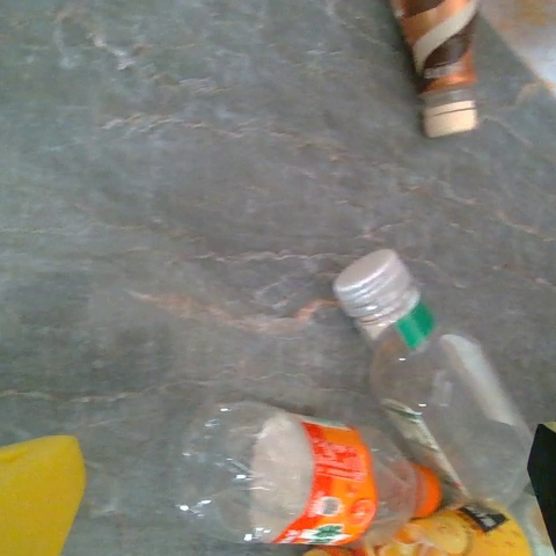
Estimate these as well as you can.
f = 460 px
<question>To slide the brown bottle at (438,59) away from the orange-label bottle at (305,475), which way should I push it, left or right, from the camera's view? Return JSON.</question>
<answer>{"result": "right"}</answer>
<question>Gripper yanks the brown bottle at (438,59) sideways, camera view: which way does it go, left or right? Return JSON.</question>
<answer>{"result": "left"}</answer>
